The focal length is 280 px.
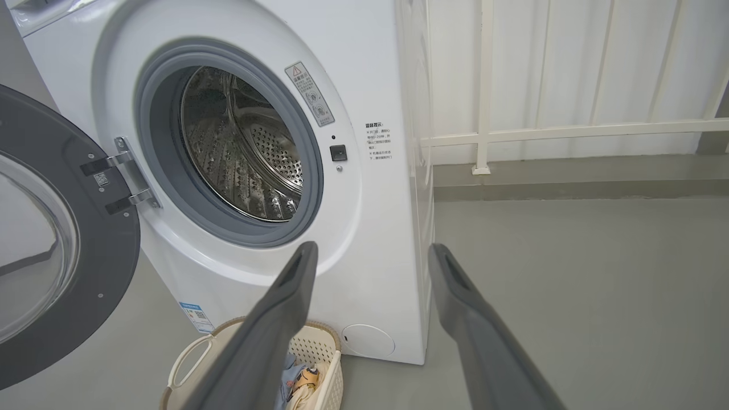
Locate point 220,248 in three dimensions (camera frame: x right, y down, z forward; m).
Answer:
(-0.275, 0.083, 0.539)

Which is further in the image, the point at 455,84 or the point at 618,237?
the point at 455,84

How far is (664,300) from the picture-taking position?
578 millimetres

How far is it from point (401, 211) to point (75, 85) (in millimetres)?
539

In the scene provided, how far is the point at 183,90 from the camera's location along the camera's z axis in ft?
1.52

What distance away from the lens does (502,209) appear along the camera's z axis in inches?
39.41

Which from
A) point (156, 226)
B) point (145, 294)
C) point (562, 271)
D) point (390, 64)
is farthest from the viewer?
point (145, 294)

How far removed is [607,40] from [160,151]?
1.18 meters

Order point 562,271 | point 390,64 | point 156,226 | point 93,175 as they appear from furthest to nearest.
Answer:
1. point 562,271
2. point 156,226
3. point 93,175
4. point 390,64

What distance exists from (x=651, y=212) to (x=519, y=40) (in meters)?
0.69

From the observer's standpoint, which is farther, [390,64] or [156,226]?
[156,226]

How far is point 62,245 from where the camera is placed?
409 mm

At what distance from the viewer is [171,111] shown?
1.526 feet

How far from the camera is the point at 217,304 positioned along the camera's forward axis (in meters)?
0.61

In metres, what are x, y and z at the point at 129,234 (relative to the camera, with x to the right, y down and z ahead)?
(-0.416, 0.052, 0.488)

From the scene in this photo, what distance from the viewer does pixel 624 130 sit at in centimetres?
90.2

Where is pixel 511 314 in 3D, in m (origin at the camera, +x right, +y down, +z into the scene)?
(0.335, 0.246, 0.624)

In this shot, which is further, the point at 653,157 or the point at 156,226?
the point at 653,157

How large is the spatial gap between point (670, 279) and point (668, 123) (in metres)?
0.60

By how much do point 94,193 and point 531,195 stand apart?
117.9cm

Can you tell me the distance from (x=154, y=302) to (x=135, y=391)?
325 millimetres

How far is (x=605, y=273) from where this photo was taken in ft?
2.22

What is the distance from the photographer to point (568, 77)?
906mm
